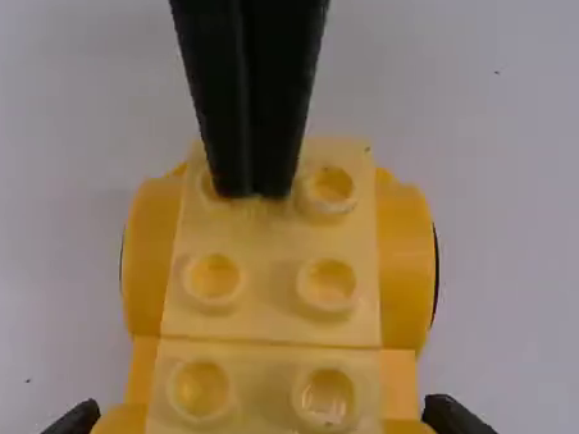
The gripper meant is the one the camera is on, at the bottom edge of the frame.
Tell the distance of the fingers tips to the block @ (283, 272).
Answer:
Around 1.4in, I'd say.
